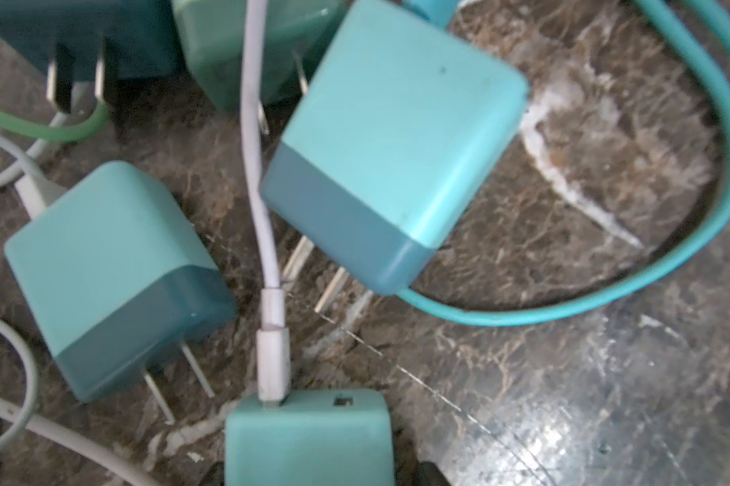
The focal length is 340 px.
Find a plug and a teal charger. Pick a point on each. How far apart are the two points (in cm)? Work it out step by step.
Plug: pixel (304, 16), depth ≈ 7.9 cm
Teal charger: pixel (407, 118), depth ≈ 6.5 cm
Gap across the image ≈ 3.5 cm
Depth gap = 7.9 - 6.5 = 1.4 cm
Straight-line distance = √(gap across the image² + depth gap²) = √(3.5² + 1.4²) = 3.8 cm
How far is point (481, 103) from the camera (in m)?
0.060
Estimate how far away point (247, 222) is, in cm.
10.6
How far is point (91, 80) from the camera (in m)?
0.102
